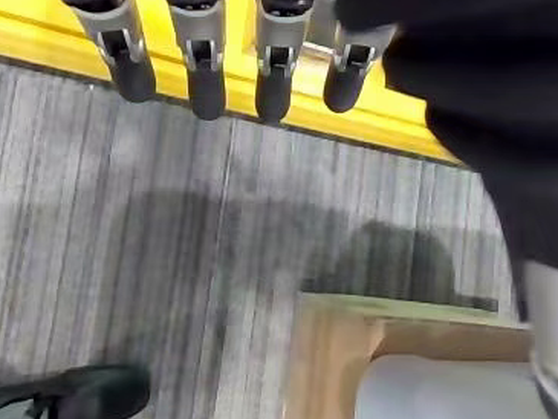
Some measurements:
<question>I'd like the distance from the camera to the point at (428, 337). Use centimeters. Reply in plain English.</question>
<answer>In camera coordinates, the point at (428, 337) has a depth of 44.2 cm.</answer>
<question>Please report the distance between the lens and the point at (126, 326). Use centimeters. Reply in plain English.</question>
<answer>The point at (126, 326) has a depth from the camera of 58.7 cm.</answer>
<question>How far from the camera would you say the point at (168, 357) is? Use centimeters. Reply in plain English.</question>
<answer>In this image, the depth of the point at (168, 357) is roughly 60.3 cm.</answer>
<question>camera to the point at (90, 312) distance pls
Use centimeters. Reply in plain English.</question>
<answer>In this image, the depth of the point at (90, 312) is roughly 57.3 cm.</answer>
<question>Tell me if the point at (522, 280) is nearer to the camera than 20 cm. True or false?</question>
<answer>True</answer>
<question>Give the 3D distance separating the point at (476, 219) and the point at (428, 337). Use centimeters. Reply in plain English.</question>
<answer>The actual distance between the point at (476, 219) and the point at (428, 337) is close to 34.7 cm.</answer>
